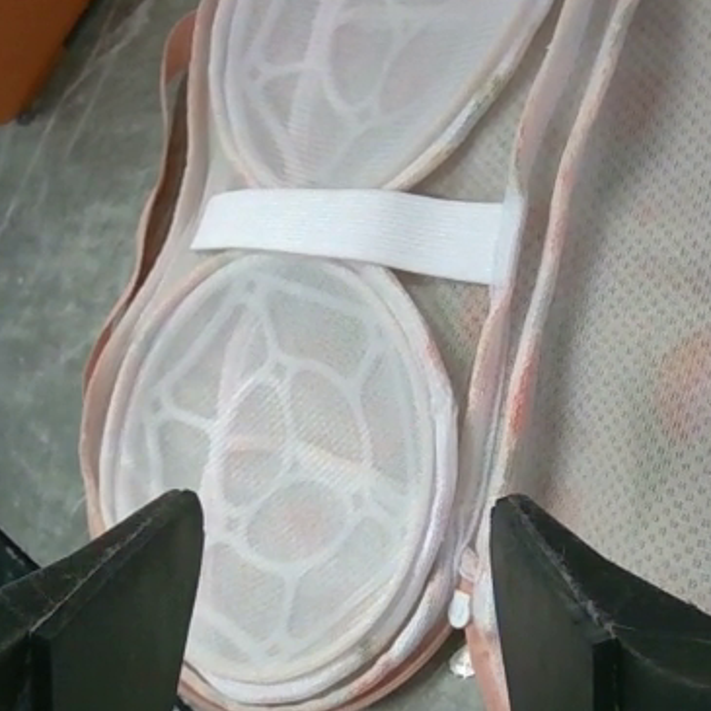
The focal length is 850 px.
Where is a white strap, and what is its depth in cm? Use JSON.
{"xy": [427, 236], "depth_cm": 24.4}
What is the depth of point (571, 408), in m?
0.23
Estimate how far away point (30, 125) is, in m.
0.46
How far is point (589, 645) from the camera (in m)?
0.08
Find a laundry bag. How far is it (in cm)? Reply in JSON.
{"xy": [376, 74], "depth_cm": 29.1}
